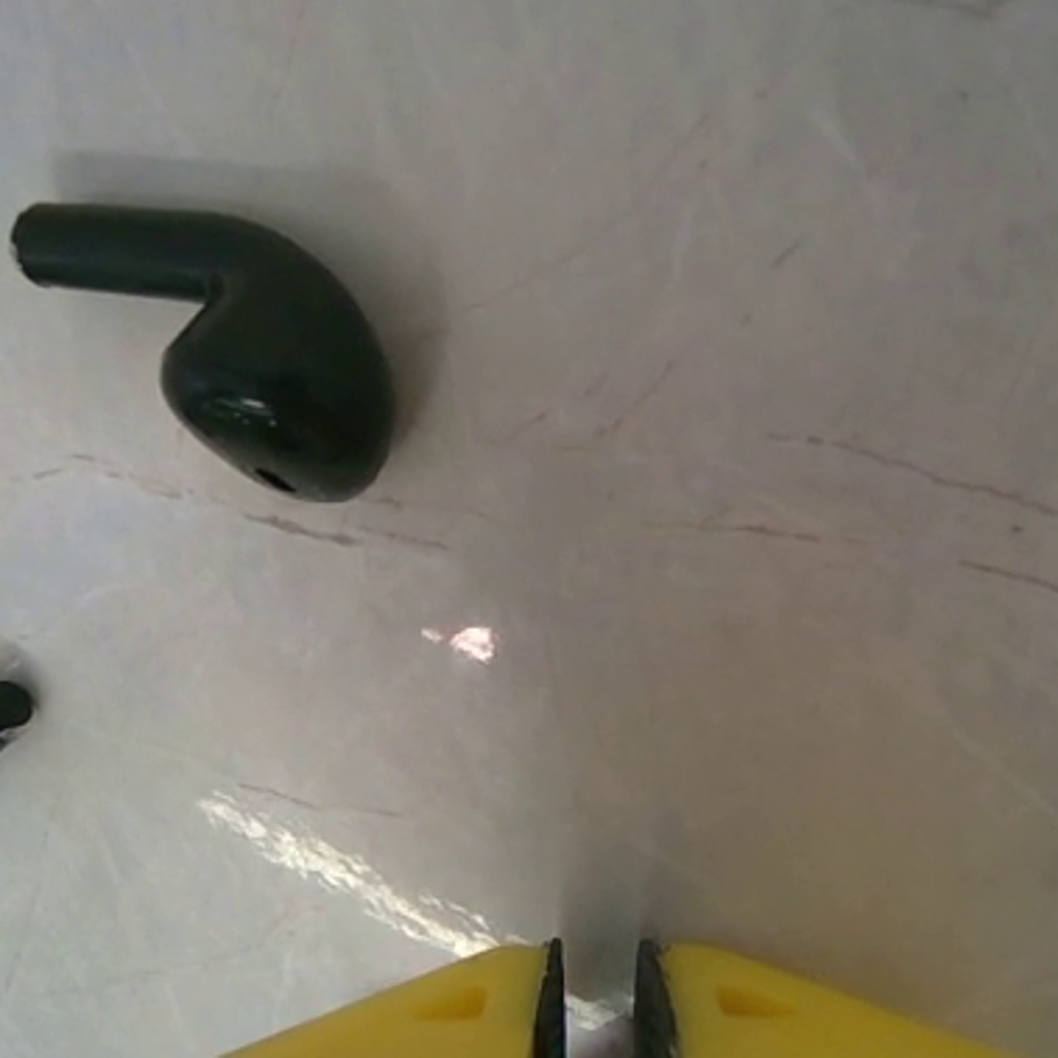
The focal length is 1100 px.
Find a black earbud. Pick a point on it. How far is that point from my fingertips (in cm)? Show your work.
Where the fingertips would meet: pixel (601, 1000), depth ≈ 9.3 cm
Black earbud: pixel (277, 375), depth ≈ 7.0 cm
Forward = object depth - fingertip depth = 7.0 - 9.3 = -2.3 cm
Right of the fingertips ≈ -2.1 cm
Down from the fingertips ≈ -4.9 cm
Distance = √(forward² + right² + down²) = √((-2.3)² + (-2.1)² + (-4.9)²) = 5.8 cm
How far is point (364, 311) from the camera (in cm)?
7.7
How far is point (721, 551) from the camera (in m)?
0.075
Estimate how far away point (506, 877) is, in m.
0.093
